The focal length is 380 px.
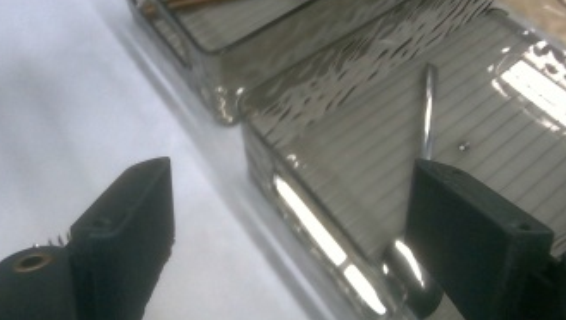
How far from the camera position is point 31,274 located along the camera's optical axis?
5.7cm

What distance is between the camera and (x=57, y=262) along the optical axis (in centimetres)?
6.0

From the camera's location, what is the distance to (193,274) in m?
0.220

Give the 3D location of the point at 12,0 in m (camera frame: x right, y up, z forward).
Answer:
(-0.245, 0.145, 0.319)

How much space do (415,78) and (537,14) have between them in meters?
0.113

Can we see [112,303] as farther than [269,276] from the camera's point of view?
No

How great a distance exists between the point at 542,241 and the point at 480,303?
0.017m

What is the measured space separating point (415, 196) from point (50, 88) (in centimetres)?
28.8

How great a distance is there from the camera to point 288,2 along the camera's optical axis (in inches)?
12.65

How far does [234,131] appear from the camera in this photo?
26.5 centimetres

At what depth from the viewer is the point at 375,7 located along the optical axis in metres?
0.257

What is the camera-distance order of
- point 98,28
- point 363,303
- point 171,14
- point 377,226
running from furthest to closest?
point 98,28 > point 377,226 > point 171,14 > point 363,303

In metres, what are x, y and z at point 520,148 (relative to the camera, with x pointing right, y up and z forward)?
(0.160, 0.008, 0.264)

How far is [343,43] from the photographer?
210 mm

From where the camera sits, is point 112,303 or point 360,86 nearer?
point 112,303

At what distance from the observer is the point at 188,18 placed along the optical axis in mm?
311

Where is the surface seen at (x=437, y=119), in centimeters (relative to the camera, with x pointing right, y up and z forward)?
(10.9, 2.9, 27.2)

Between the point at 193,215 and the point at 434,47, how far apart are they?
0.225 meters

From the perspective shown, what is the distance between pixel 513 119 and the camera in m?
0.274

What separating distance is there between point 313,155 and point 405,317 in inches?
5.10

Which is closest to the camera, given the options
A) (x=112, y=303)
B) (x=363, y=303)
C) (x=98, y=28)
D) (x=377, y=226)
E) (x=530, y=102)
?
(x=112, y=303)

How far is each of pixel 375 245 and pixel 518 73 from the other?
180mm
